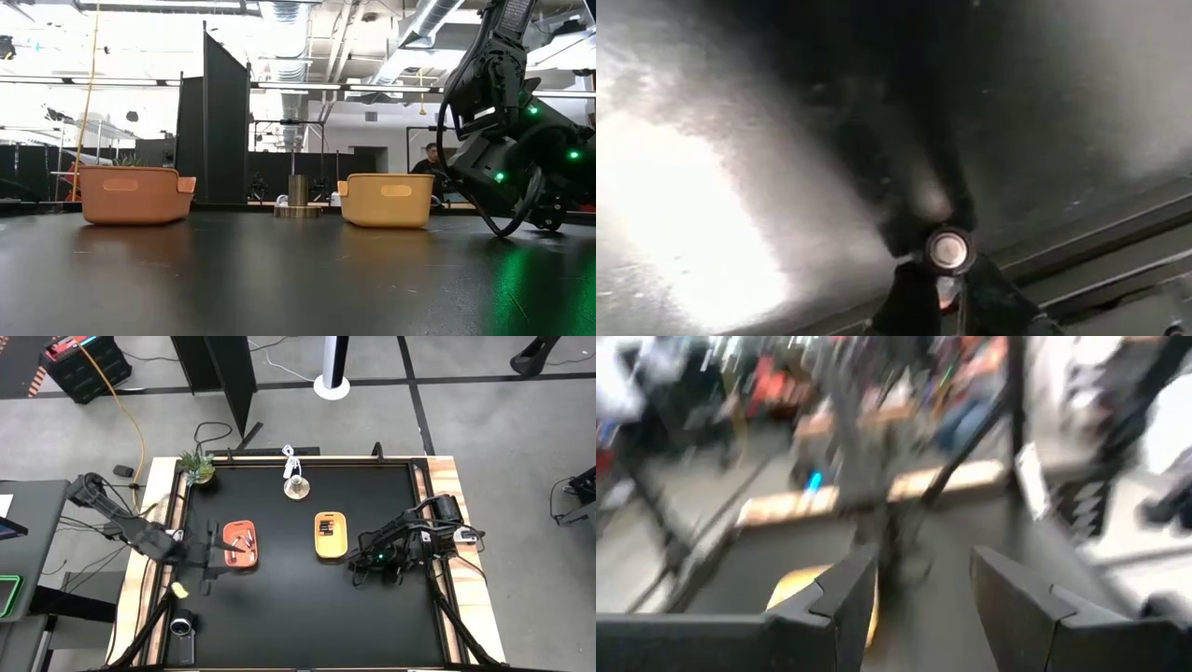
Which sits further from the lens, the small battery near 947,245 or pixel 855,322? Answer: Pixel 855,322
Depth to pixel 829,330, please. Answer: 135 millimeters
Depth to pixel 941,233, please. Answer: 109 millimeters
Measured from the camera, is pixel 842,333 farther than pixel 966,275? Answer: Yes
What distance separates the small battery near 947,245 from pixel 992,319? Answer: 34 millimeters
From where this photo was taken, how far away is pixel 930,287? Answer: 92 millimeters
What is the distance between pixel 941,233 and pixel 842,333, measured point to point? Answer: 46 millimeters
